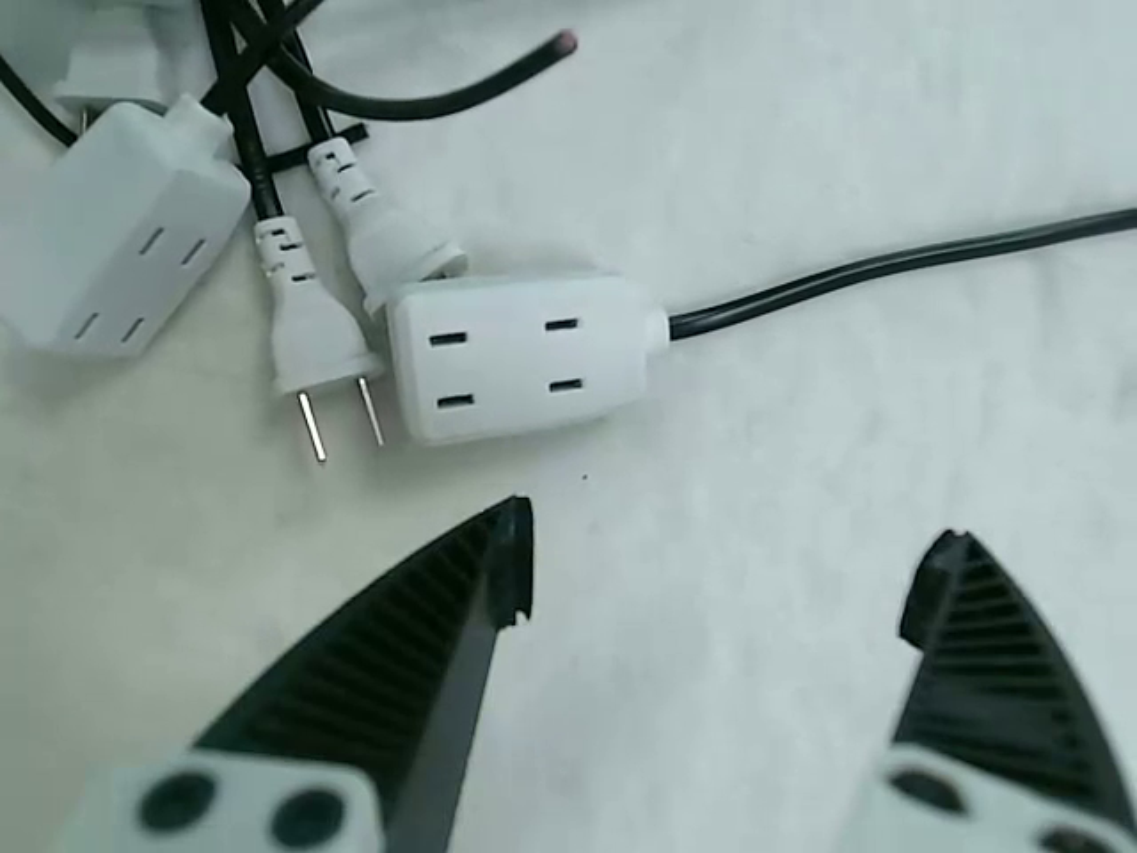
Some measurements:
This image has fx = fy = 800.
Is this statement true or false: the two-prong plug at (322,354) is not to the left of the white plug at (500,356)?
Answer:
false
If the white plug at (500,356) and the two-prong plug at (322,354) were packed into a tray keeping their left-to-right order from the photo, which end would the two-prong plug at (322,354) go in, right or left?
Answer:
left
